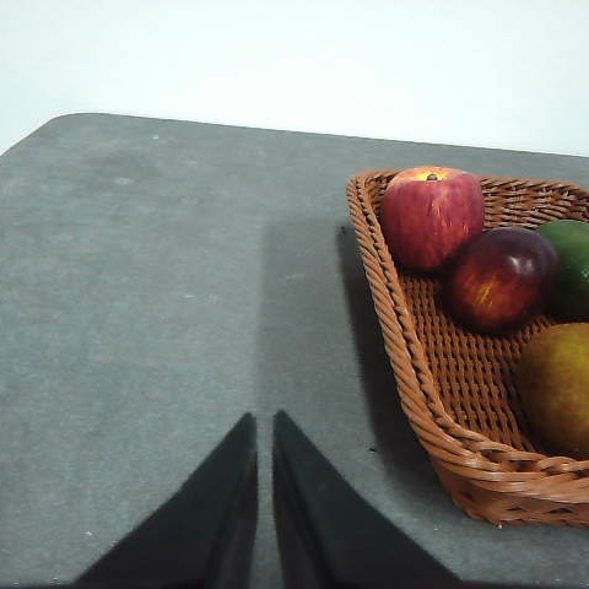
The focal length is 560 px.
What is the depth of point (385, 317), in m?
0.27
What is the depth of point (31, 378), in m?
0.30
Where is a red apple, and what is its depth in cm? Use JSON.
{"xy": [432, 211], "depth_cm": 36.4}
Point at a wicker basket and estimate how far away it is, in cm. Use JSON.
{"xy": [454, 373], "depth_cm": 31.2}
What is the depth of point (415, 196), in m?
0.37
